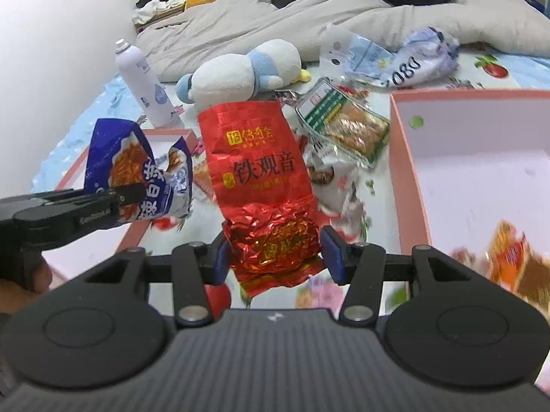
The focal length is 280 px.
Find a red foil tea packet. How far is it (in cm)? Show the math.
Pixel: (267, 201)
Edge pixels: (242, 102), (283, 272)
Size in pixels = sqrt((283 - 242)**2 + (272 - 102)**2) = 175 px
Actual size ~ 8.6 cm
Distance = focal length * actual size / size in pixels = 280 * 8.6 / 175 = 13.8 cm
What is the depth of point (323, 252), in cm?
12.1
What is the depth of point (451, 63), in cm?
46.0
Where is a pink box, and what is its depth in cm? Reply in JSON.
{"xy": [487, 157], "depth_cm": 34.7}
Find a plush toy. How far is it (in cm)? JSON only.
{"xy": [231, 76], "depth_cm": 49.8}
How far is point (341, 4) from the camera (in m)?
0.644
